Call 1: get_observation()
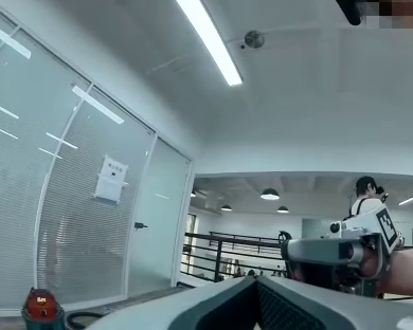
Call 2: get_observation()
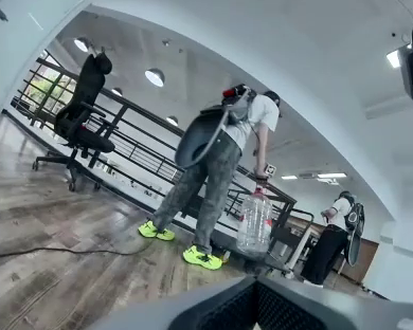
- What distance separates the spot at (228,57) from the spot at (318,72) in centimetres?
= 159
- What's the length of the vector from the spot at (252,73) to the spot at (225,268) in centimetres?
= 239
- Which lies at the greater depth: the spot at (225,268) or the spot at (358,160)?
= spot at (358,160)
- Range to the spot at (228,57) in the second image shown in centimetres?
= 208
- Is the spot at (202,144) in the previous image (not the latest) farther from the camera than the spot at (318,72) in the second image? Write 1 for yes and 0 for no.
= 1
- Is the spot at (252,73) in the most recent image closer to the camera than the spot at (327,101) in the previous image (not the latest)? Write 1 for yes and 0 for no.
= 1
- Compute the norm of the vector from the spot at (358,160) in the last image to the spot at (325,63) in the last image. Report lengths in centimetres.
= 192
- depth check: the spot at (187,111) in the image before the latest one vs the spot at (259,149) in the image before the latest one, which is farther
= spot at (187,111) in the image before the latest one
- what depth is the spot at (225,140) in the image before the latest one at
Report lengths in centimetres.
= 320
